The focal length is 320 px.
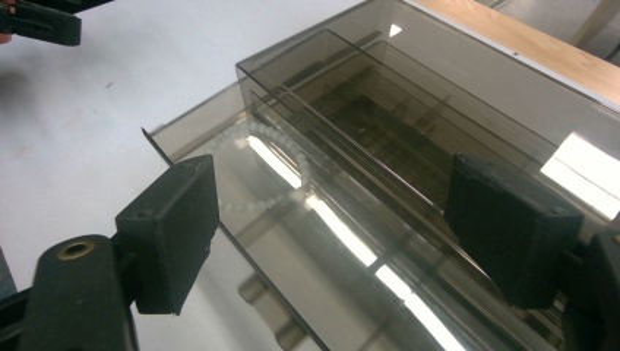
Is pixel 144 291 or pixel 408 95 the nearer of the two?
pixel 144 291

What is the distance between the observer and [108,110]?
12.01 inches

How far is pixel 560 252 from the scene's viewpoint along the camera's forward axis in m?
0.069

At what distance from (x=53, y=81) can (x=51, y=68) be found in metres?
0.022

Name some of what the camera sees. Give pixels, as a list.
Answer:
- bracelet (265, 167)
- box (408, 125)

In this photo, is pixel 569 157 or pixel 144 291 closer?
pixel 144 291

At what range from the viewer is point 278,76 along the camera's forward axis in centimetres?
20.5

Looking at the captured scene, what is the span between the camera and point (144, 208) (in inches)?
2.74

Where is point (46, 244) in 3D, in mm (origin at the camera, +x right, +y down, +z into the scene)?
(-194, 51, 232)

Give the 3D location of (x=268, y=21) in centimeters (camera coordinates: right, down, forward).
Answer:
(-4.9, -19.0, 38.6)

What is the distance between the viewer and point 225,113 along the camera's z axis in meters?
0.193

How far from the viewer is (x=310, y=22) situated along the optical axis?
1.264 ft

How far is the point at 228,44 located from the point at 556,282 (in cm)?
36.8

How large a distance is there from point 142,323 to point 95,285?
182mm

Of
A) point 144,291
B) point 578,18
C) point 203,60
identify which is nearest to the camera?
point 144,291

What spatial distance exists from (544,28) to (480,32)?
166.4 centimetres

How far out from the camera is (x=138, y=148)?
0.922 feet

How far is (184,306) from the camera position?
21.0 cm
